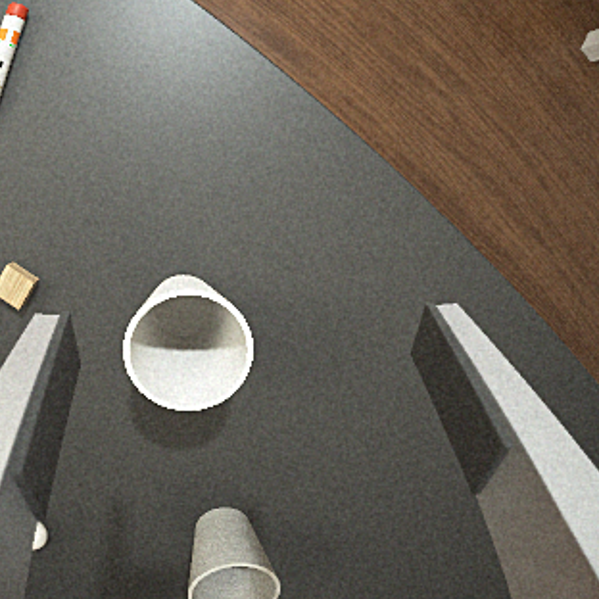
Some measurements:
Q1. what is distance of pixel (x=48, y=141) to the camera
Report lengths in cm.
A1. 29.8cm

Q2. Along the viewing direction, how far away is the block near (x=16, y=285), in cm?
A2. 30.0cm

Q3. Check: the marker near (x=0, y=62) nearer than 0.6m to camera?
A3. yes

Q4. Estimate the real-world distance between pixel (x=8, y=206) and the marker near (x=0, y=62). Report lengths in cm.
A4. 10.2cm

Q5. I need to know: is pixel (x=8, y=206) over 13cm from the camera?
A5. yes

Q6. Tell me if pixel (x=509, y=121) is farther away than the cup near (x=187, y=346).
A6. yes

